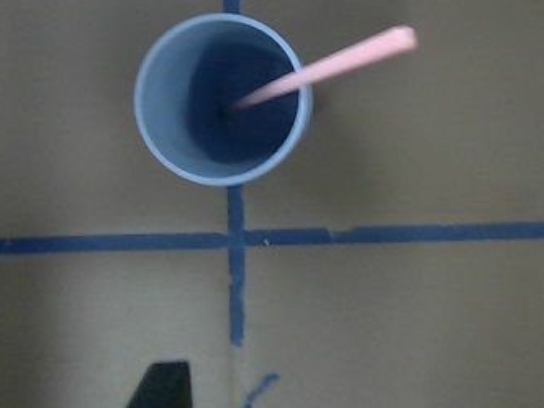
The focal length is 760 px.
Image vertical correction to aim the fingers at the cup seen at x=215, y=58 - Up.
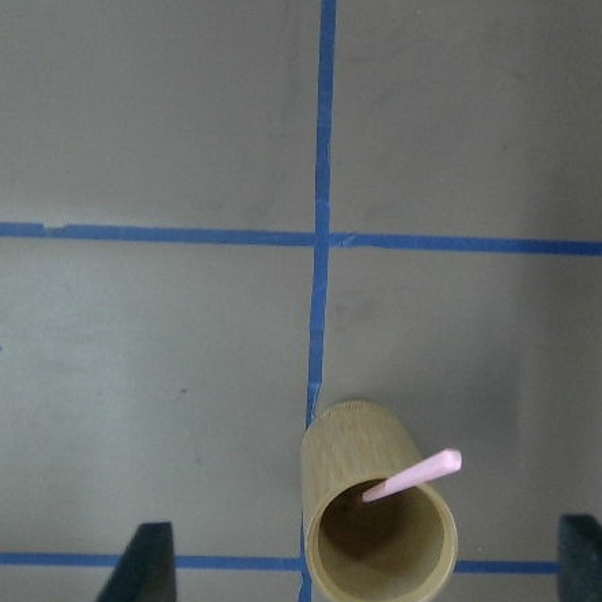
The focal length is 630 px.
Image vertical correction to aim the fingers at the cup seen at x=383, y=555 - Down.
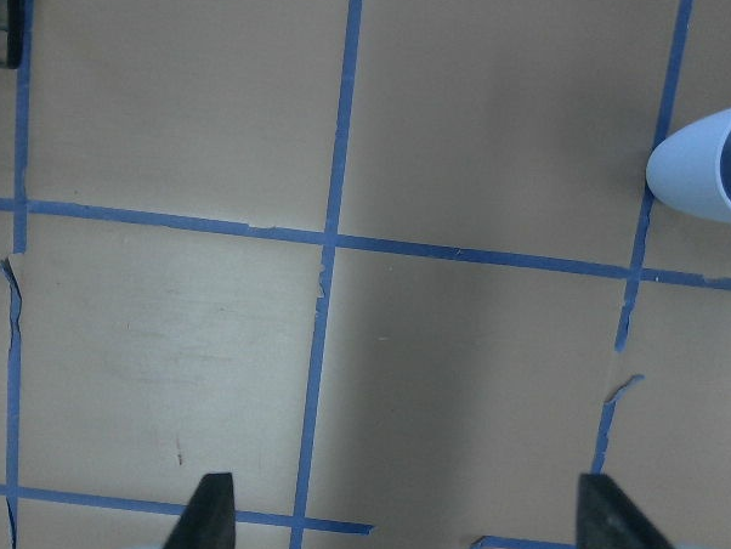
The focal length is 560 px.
Image vertical correction to aim the fingers at the cup seen at x=696, y=167 - Up.
